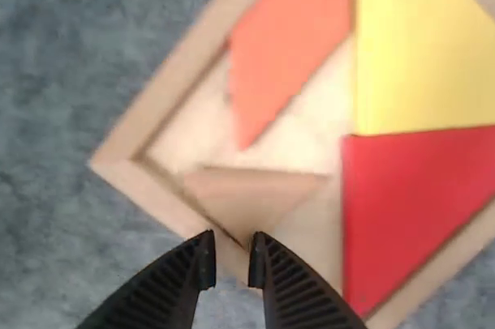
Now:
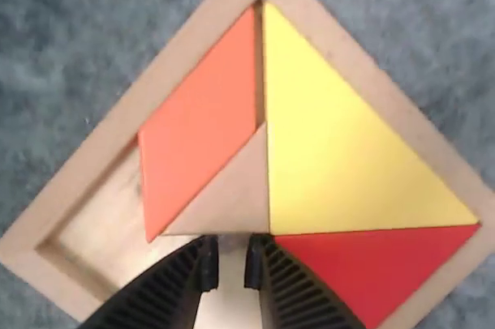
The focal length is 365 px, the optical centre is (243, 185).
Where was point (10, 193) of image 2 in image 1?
[103, 96]
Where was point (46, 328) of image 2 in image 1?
[135, 231]
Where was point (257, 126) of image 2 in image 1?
[349, 28]
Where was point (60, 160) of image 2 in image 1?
[151, 63]
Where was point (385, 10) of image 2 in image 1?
out of view
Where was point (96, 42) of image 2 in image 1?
out of view
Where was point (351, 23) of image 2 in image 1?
out of view
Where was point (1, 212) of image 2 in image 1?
[94, 116]
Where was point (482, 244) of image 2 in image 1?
out of view
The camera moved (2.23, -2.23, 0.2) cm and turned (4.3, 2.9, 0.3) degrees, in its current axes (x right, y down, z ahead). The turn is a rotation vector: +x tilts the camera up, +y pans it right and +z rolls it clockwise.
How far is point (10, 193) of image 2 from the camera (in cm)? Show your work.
Same point in image 1: (103, 96)
Lens distortion: small
Without the rotation = (103, 96) rotated by (-4.3, -2.9, -0.3) degrees = (83, 124)
Disparity in x = 83 − 10 = 73 px
Pixels from centre = 83 − 243 = -160 px
Depth = (focal length × move right − pixels from centre × move ahead) / disparity = (365 × 2.23 − (-160) × 0.2) / 73 = (813.95 − (-32)) / 73 = 845.95 / 73 = 11.6 cm
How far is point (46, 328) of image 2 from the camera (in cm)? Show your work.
Same point in image 1: (135, 231)
Lens distortion: small
Without the rotation = (135, 231) rotated by (-4.3, -2.9, -0.3) degrees = (113, 261)
Disparity in x = 113 − 46 = 67 px
Pixels from centre = 113 − 243 = -130 px
Depth = (focal length × move right − pixels from centre × move ahead) / disparity = (365 × 2.23 − (-130) × 0.2) / 67 = (813.95 − (-26)) / 67 = 839.95 / 67 = 12.5 cm
